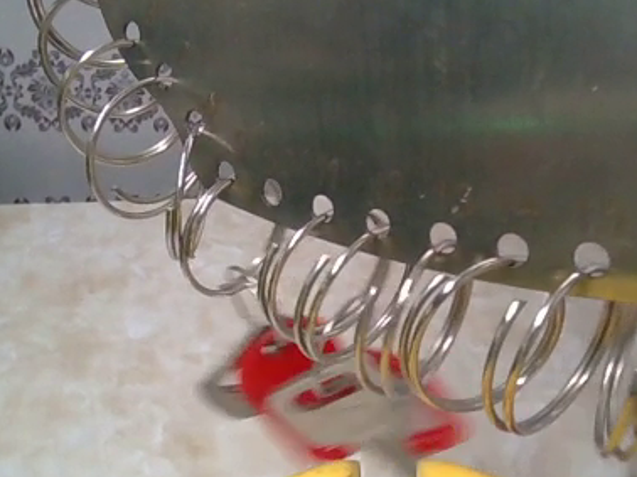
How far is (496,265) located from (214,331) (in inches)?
15.17

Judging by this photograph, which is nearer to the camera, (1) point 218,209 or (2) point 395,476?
(2) point 395,476

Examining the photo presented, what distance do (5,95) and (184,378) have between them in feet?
1.016

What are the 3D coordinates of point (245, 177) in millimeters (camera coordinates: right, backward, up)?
(-11, -102, 9)

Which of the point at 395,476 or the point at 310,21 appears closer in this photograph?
the point at 310,21

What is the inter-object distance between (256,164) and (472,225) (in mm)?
36

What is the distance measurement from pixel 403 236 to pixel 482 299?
1.474 feet

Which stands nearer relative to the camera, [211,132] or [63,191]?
[211,132]

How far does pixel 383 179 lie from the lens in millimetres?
86

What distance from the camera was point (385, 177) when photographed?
8.6 cm

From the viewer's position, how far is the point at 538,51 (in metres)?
0.069

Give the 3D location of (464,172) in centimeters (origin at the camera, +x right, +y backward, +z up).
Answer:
(1.7, -7.8, 0.8)

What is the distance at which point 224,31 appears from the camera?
9.7cm

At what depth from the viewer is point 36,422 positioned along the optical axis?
369mm

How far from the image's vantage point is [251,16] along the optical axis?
93mm

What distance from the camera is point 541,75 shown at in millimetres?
70

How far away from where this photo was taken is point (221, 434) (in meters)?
0.375
